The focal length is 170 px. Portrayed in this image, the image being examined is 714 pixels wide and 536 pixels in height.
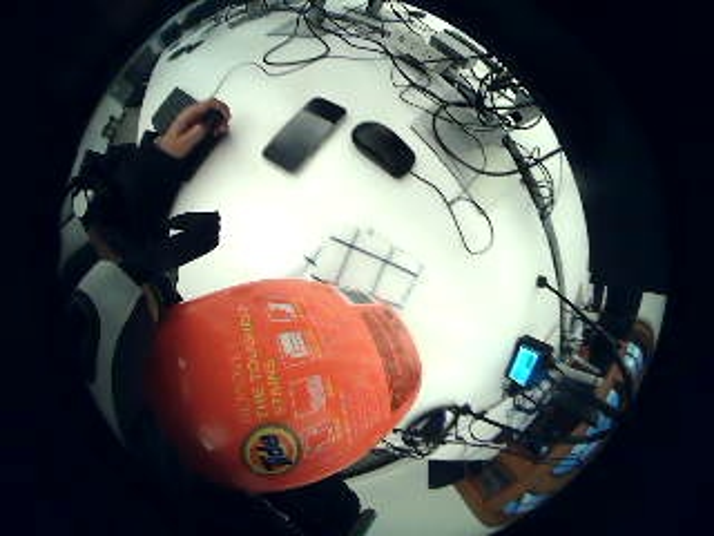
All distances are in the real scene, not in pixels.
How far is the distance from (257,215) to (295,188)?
0.071 meters

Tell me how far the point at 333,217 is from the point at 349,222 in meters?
0.024

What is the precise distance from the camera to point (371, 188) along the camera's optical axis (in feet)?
0.810

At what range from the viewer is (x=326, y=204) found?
0.781ft

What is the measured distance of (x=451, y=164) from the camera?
0.254m

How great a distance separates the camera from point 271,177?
0.733 ft

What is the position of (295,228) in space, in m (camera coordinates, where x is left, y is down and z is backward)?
(0.097, -0.043, -0.233)

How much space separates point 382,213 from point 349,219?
0.053 metres

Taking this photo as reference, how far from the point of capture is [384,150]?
9.06 inches

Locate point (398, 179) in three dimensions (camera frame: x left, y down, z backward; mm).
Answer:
(-57, -126, -251)

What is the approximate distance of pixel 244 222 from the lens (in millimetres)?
222

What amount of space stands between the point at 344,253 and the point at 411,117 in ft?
0.939

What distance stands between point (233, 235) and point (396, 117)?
1.137 feet

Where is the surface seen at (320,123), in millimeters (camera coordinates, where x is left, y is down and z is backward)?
(68, -217, -221)

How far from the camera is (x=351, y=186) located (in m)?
0.243

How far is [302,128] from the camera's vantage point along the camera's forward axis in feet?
0.712

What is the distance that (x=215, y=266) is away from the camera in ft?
0.704

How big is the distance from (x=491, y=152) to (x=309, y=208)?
0.378 metres

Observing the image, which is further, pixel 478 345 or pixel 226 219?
pixel 478 345

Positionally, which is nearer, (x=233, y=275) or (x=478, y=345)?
(x=233, y=275)
